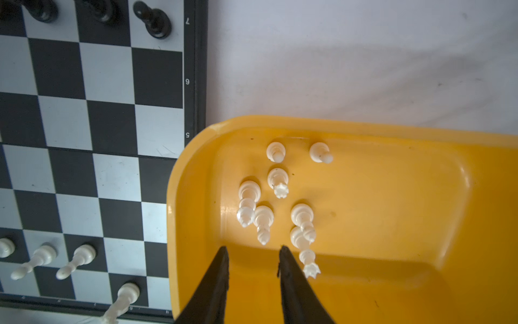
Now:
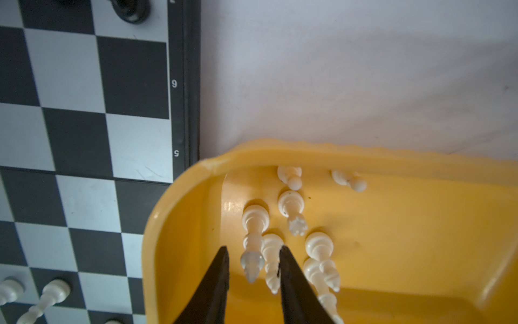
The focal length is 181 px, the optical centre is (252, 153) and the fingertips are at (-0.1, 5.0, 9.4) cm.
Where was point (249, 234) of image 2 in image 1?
[244, 205]
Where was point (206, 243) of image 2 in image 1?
[209, 216]
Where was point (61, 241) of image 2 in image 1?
[91, 210]
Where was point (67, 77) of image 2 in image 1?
[108, 77]
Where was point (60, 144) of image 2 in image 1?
[98, 129]
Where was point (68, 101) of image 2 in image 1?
[107, 95]
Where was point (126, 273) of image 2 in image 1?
[143, 237]
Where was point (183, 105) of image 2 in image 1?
[193, 97]
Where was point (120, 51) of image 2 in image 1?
[148, 59]
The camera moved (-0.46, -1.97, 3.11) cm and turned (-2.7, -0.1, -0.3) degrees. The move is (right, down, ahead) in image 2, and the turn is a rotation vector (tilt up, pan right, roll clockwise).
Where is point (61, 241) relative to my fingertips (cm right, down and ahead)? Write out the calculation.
In image 1: (91, 210)
Lens distortion: small
With the camera's turn undone = (91, 210) rotated by (2.7, 0.1, 0.3) degrees = (93, 200)
Shift in y = 200 − 241 = -41 px
Pixels from centre = 200 − 153 = 47 px
Depth = (focal length × move down − pixels from centre × move ahead) / shift = (181 × (-1.97) − 47 × 3.11) / (-41) = (-356.57 − 146.17) / (-41) = -502.74 / (-41) = 12.3 cm
Right of the camera ≈ -13.0 cm
Down from the camera ≈ 5.6 cm
From the fingertips = (right, down, depth) − fingertips = (-13.0, 5.6, 12.3) − (-0.1, 5.0, 9.4) = (-12.9, 0.6, 2.9) cm
Between the fingers? no
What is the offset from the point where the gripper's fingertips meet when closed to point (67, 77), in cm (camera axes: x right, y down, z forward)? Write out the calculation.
In image 1: (108, 77)
Lens distortion: small
With the camera's turn undone = (108, 77) rotated by (2.7, 0.1, 0.3) degrees = (106, 66)
Shift in x = 106 − 67 = 39 px
Pixels from centre = 106 − 252 = -146 px
Depth = (focal length × move right − pixels from centre × move ahead) / shift = (181 × (-0.46) − (-146) × 3.11) / 39 = (-83.26 − (-454.06)) / 39 = 370.8 / 39 = 9.5 cm
Right of the camera ≈ -9.7 cm
Down from the camera ≈ -3.7 cm
From the fingertips = (right, down, depth) − fingertips = (-9.7, -3.7, 9.5) − (-0.1, 5.0, 9.4) = (-9.6, -8.7, 0.1) cm
Between the fingers? no
